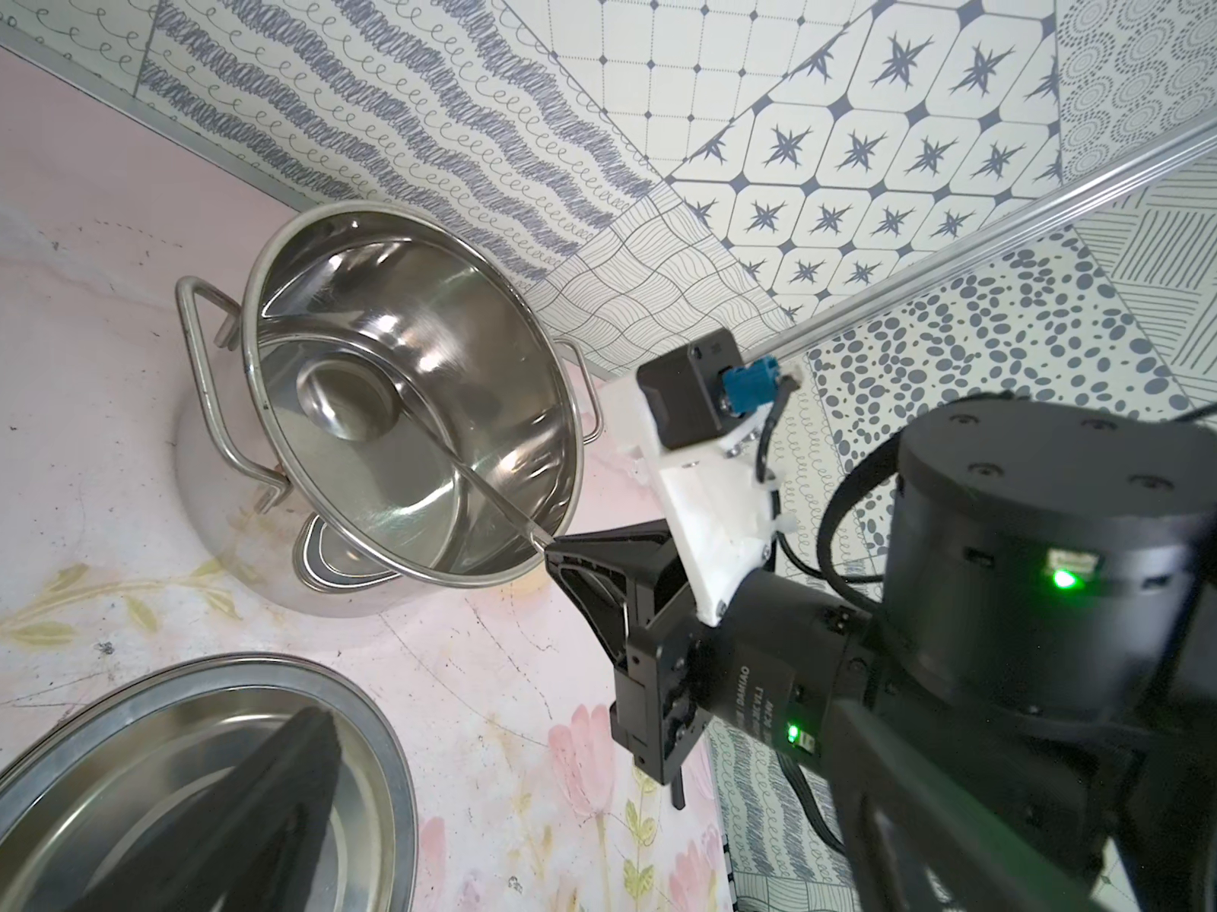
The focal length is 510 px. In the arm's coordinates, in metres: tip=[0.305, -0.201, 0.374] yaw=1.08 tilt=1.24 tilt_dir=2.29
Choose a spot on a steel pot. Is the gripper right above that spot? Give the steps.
Steel pot: at (373, 296)
Where the gripper would land: (145, 801)
Error right in the image ≈ 0.009 m
Error up in the image ≈ 0.348 m
Image right, in the arm's axes = (cos(yaw), sin(yaw)) = (cos(1.08), sin(1.08)) = (0.471, 0.882)
Image up, in the arm's axes = (-sin(yaw), cos(yaw)) = (-0.882, 0.471)
Move = error right · image right + error up · image up = 0.009 · (0.471, 0.882) + 0.348 · (-0.882, 0.471) = (-0.303, 0.172) m
New position = tip + move = (0.305, -0.201) + (-0.303, 0.172) = (0.002, -0.029) m
Length of the move = √((-0.303)² + 0.172²) = 0.348 m
Lined up (within 0.02 m)? 0.348 ≥ 0.02, so no
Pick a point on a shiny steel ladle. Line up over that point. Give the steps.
Shiny steel ladle: at (354, 403)
Where the gripper would land: (145, 801)
Error right in the image ≈ 0.042 m
Error up in the image ≈ 0.296 m
Image right, in the arm's axes = (cos(yaw), sin(yaw)) = (cos(1.08), sin(1.08)) = (0.471, 0.882)
Image up, in the arm's axes = (-sin(yaw), cos(yaw)) = (-0.882, 0.471)
Move = error right · image right + error up · image up = 0.042 · (0.471, 0.882) + 0.296 · (-0.882, 0.471) = (-0.241, 0.176) m
New position = tip + move = (0.305, -0.201) + (-0.241, 0.176) = (0.064, -0.025) m
Length of the move = √((-0.241)² + 0.176²) = 0.298 m
Lined up to begin with (within 0.02 m)? 0.298 ≥ 0.02, so no
